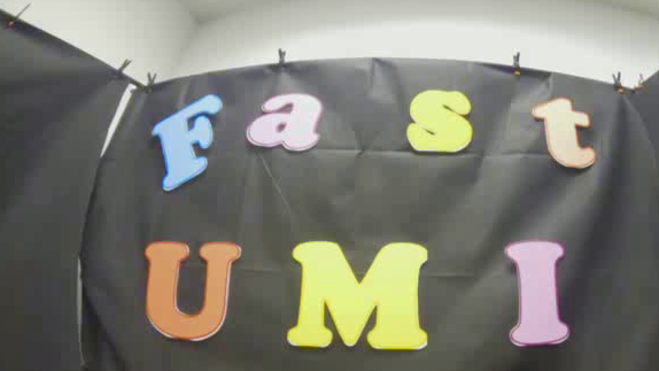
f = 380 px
For this image, determine the depth of point <423, 45>. Roughly is fine. Answer in a sentence.
Seen from the camera, point <423, 45> lies at a depth of 1.6 m.
Point <406, 6> — depth? Roughly is fine. Answer in a sentence.
The depth of point <406, 6> is 1.9 m.
How far does the camera sit from point <614, 209>? Roughly is fine. Answer in a sentence.
The distance between the camera and point <614, 209> comes out to 0.9 m.
What distance is point <222, 153> from the camera at? Roughly is fine. Answer in a sentence.
The distance between the camera and point <222, 153> comes out to 1.2 m.
How much greater is the camera distance to point <489, 40> than to point <209, 117>? Roughly is fine. Answer in a sentence.
Compared with point <209, 117>, point <489, 40> is farther from the lens by 0.4 m.
Where along the depth axis is point <506, 281>, counting from the camera? Roughly is fine. Answer in a sentence.
The camera sees point <506, 281> at a depth of 0.9 m.
